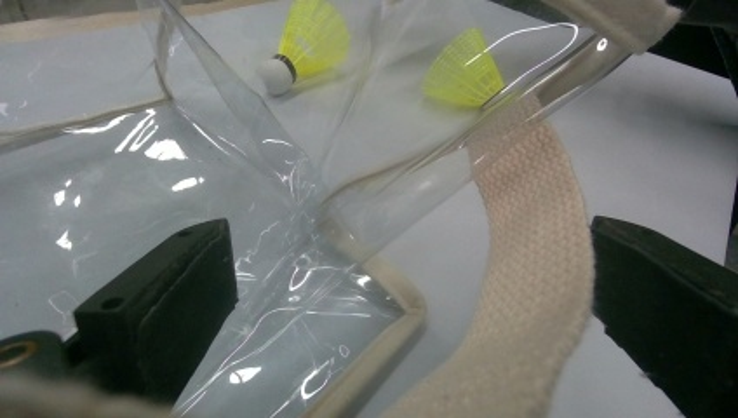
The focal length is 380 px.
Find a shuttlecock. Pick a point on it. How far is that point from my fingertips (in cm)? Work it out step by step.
Where the fingertips would meet: pixel (403, 230), depth ≈ 11.2 cm
Shuttlecock: pixel (462, 82), depth ≈ 28.9 cm
Forward = object depth - fingertip depth = 28.9 - 11.2 = 17.7 cm
Right of the fingertips ≈ 6.2 cm
Down from the fingertips ≈ -10.3 cm
Total distance = sqrt(forward^2 + right^2 + down^2) = sqrt(17.7^2 + 6.2^2 + (-10.3)^2) = 21.4 cm
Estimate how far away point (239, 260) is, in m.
0.180
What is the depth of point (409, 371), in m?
0.152
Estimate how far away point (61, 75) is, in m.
0.282
